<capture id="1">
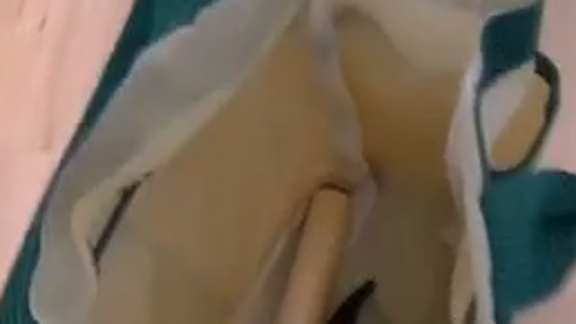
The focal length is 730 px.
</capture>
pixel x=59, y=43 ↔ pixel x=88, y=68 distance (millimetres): 19
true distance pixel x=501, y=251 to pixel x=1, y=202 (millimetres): 232
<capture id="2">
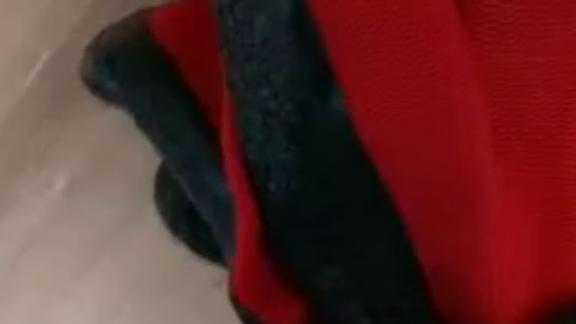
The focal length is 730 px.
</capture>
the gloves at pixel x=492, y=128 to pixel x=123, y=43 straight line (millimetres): 56
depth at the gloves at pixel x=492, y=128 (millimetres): 100
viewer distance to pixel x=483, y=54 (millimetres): 99
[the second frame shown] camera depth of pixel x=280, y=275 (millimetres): 101
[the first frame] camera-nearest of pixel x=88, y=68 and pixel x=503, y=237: pixel x=503, y=237
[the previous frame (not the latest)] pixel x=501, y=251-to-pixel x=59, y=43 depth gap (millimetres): 196
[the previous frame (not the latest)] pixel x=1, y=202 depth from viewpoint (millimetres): 305
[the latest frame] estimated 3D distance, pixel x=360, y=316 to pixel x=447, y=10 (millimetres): 42
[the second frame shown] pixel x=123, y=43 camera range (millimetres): 113
